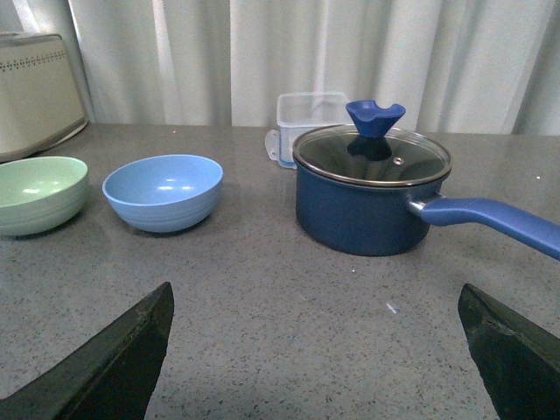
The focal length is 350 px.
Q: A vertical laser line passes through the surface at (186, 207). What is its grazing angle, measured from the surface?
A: 13°.
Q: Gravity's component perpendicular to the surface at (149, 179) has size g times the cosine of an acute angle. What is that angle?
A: 70°.
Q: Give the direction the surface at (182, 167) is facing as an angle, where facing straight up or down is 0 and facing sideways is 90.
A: 75°.
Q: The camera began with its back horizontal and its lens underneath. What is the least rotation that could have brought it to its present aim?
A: 60°.
